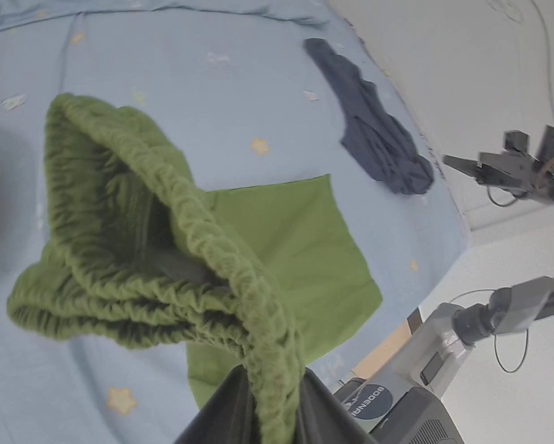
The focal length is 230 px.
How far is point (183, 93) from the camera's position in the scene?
1.221 ft

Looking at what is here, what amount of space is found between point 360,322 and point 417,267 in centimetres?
26.0

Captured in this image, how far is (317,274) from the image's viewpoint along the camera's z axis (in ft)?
1.187

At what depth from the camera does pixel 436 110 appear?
2.441 feet

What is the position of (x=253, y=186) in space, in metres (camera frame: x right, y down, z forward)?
(-0.038, -0.058, 0.373)

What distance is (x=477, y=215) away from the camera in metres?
0.700

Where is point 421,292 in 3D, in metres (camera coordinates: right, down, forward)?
(0.353, 0.164, 0.495)

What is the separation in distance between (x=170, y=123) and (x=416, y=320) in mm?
1327

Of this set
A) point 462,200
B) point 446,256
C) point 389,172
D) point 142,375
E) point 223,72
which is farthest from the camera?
point 462,200

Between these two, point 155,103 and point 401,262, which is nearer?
point 155,103

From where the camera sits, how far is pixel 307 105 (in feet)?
1.682

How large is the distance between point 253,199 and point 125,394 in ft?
1.032

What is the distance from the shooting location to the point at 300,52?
59.0 cm

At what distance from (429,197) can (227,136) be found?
625 millimetres

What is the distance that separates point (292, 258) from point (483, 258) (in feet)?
2.749

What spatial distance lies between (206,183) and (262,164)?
107 millimetres

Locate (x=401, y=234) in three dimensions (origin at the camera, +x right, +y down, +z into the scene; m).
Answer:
(0.298, 0.025, 0.519)

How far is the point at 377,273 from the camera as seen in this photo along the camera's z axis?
0.442m

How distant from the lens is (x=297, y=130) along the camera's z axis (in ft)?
1.527

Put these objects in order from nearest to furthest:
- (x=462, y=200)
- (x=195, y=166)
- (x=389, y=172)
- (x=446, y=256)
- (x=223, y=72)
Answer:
(x=195, y=166)
(x=223, y=72)
(x=389, y=172)
(x=446, y=256)
(x=462, y=200)

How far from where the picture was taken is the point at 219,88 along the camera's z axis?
41.2cm

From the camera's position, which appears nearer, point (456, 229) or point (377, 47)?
point (456, 229)
